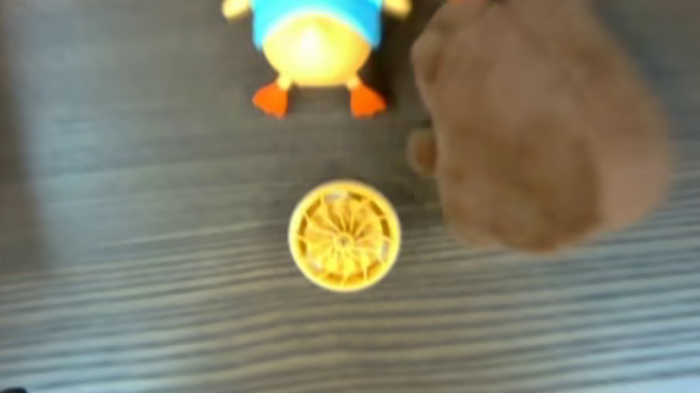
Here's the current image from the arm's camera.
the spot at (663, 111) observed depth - 0.279 m
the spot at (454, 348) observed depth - 0.292 m
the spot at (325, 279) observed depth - 0.266 m
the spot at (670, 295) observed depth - 0.289 m
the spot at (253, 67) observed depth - 0.277 m
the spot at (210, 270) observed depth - 0.288 m
